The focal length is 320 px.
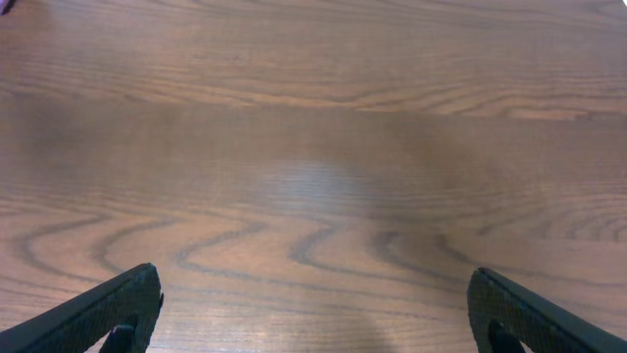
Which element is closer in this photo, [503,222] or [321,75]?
[503,222]

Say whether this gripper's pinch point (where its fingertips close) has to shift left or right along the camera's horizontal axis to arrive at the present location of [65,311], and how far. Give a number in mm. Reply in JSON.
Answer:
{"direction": "left", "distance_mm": 52}

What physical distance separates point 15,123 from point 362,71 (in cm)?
51.8

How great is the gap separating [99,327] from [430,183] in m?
0.400

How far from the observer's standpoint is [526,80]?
19.42 inches

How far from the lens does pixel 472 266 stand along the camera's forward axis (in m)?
0.367

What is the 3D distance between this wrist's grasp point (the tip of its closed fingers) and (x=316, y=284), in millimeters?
278

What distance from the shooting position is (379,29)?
21.35 inches

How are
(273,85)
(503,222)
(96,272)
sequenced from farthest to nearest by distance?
(273,85) > (503,222) > (96,272)

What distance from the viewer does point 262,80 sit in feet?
1.608

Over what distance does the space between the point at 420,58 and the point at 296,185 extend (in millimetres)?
300

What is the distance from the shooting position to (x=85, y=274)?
361 mm

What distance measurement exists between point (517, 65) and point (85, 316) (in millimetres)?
620

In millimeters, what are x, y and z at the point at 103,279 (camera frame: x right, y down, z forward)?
(-236, 119, 359)

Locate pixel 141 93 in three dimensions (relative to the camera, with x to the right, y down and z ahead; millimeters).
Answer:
(-256, -123, 478)

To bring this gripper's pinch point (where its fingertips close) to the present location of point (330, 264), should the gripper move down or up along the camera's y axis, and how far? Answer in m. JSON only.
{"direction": "down", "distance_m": 0.068}

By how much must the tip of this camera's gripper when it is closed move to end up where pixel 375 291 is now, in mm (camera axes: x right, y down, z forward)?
(73, 96, 260)

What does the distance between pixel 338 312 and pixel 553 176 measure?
13.24 inches

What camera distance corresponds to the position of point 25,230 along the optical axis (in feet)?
1.259

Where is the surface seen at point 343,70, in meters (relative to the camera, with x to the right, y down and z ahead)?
(0.052, -0.165, 0.501)

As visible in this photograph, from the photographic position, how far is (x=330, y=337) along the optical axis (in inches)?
13.16

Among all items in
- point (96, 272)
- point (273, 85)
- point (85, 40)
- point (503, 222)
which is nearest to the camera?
point (96, 272)

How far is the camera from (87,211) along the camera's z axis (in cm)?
39.5

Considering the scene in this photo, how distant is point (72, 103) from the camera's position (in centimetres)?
47.0

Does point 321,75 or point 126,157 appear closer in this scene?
point 126,157

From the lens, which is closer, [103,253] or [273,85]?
[103,253]

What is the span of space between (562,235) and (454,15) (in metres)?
0.404
